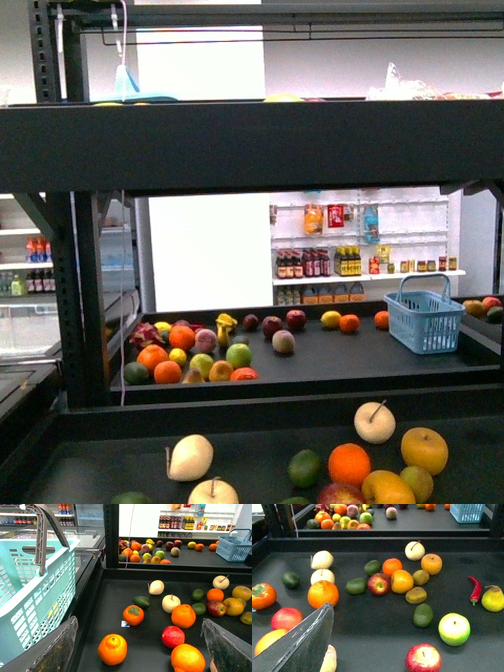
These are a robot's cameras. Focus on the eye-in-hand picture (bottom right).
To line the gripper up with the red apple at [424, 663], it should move 4.3cm right and 34.4cm down.
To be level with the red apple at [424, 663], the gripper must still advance 20.9cm.
